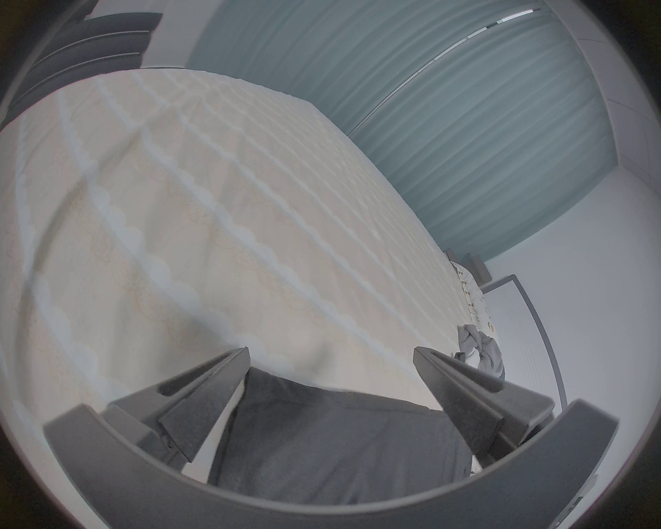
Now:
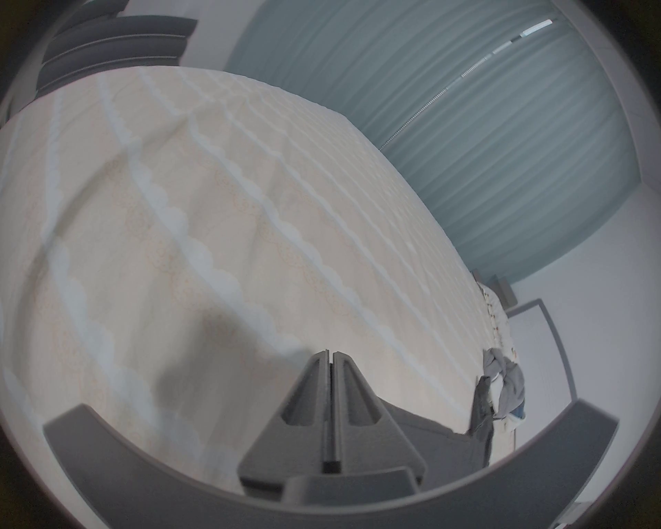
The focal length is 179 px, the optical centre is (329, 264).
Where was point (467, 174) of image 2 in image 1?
[437, 157]
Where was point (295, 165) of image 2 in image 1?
[251, 163]
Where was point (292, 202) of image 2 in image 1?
[245, 204]
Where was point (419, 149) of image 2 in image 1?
[388, 134]
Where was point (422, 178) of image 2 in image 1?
[392, 162]
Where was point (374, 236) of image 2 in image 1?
[334, 228]
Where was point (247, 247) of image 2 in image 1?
[202, 255]
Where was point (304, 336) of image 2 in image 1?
[262, 333]
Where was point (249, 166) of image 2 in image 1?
[201, 172]
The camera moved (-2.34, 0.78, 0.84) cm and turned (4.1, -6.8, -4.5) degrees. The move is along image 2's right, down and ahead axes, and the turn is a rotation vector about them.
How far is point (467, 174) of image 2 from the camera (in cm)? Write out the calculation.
Same point in image 1: (437, 157)
Lens distortion: too large to triangulate
Depth ≈ 100.5 cm
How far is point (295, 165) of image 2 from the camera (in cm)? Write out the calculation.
Same point in image 1: (251, 163)
Lens distortion: too large to triangulate
Depth ≈ 22.2 cm
